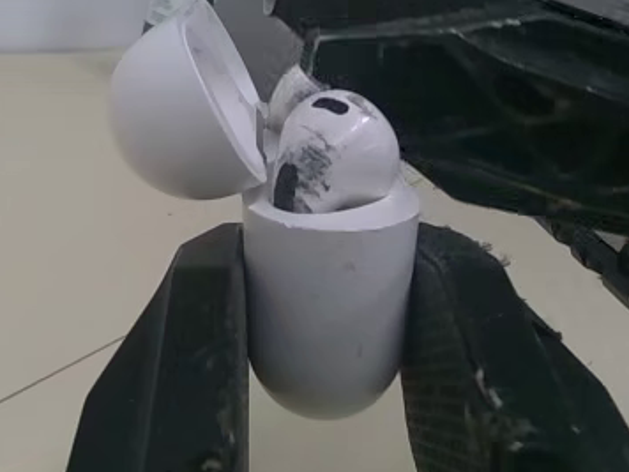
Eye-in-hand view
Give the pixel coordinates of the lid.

(179, 108)

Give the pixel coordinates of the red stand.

I can't answer that: there isn't a red stand in the photo.

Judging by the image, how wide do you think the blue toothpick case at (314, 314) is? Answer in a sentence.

I can't answer that: there isn't a blue toothpick case in the photo.

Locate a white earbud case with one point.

(329, 296)

